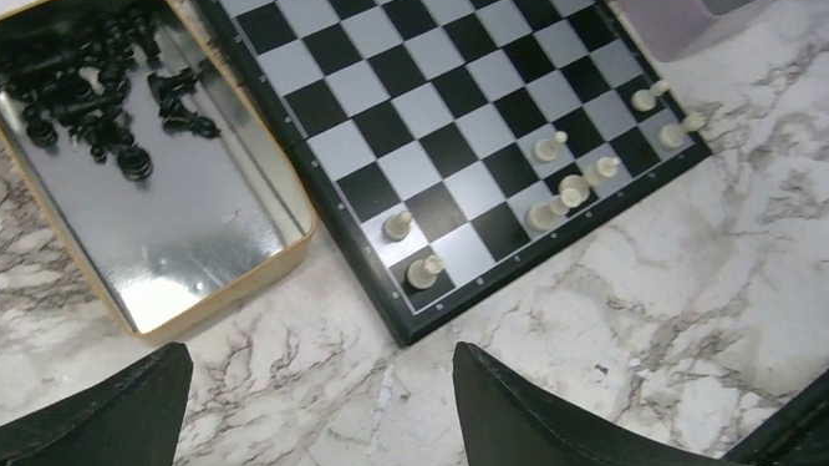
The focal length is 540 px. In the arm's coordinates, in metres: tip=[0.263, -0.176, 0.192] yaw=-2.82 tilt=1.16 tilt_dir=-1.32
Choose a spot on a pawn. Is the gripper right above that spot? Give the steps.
Pawn: at (423, 271)
Going straight down, the gripper lands at: (278, 401)
Offset right in the image ≈ 0.079 m
Offset up in the image ≈ 0.072 m
Image right, in the arm's axes = (cos(yaw), sin(yaw)) = (cos(-2.82), sin(-2.82)) = (-0.949, -0.316)
Image up, in the arm's axes = (-sin(yaw), cos(yaw)) = (0.316, -0.949)
Move = offset right * image right + offset up * image up = 0.079 * (-0.949, -0.316) + 0.072 * (0.316, -0.949) = (-0.052, -0.093) m
Target = tip + move = (0.263, -0.176) + (-0.052, -0.093) = (0.211, -0.269) m
Length of the move = sqrt((-0.052)^2 + (-0.093)^2) = 0.107 m
Lined up (within 0.02 m)? 0.107 >= 0.02, so no
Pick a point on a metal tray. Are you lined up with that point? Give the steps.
Metal tray: at (181, 239)
Going straight down, the gripper lands at: (278, 401)
Offset right in the image ≈ -0.062 m
Offset up in the image ≈ 0.093 m
Image right, in the arm's axes = (cos(yaw), sin(yaw)) = (cos(-2.82), sin(-2.82)) = (-0.949, -0.316)
Image up, in the arm's axes = (-sin(yaw), cos(yaw)) = (0.316, -0.949)
Move = offset right * image right + offset up * image up = -0.062 * (-0.949, -0.316) + 0.093 * (0.316, -0.949) = (0.088, -0.069) m
Target = tip + move = (0.263, -0.176) + (0.088, -0.069) = (0.351, -0.245) m
Length of the move = sqrt(0.088^2 + (-0.069)^2) = 0.112 m
Lined up (within 0.02 m)? 0.112 >= 0.02, so no
